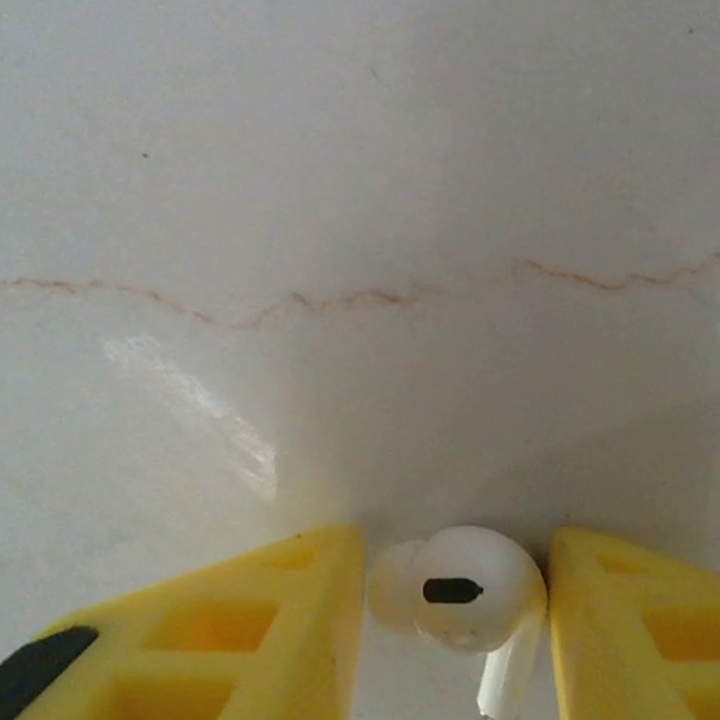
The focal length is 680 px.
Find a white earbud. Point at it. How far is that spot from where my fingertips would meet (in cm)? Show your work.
Where the fingertips would meet: at (455, 556), depth ≈ 9.4 cm
White earbud: at (467, 589), depth ≈ 8.4 cm
Forward = object depth − fingertip depth = 8.4 − 9.4 = -1.0 cm
Right of the fingertips ≈ 0.1 cm
Down from the fingertips ≈ 0.0 cm
Distance = √(forward² + right² + down²) = √((-1.0)² + 0.1² + 0.0²) = 1.0 cm
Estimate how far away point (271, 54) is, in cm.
7.5
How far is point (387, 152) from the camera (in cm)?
7.7
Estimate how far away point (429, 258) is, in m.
0.081
